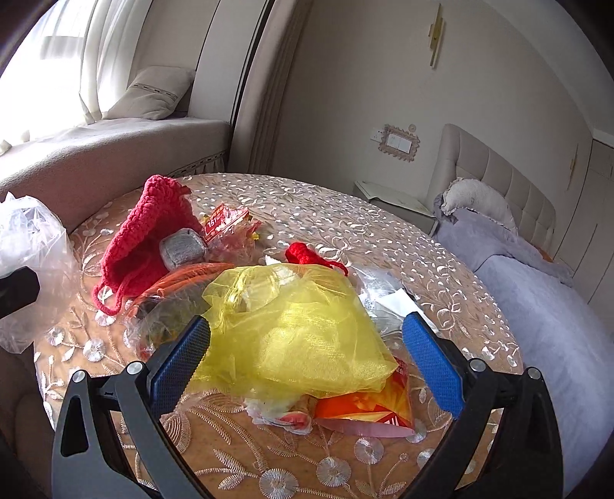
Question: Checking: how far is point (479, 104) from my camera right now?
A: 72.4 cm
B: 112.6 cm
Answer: B

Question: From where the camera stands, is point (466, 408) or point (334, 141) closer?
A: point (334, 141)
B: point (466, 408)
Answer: B

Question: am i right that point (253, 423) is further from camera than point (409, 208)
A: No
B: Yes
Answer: A

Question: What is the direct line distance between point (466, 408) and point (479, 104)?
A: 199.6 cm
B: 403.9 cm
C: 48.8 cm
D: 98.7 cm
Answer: A

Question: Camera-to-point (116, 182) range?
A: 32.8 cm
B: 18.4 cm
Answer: A

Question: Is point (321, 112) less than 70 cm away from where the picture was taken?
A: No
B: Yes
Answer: A

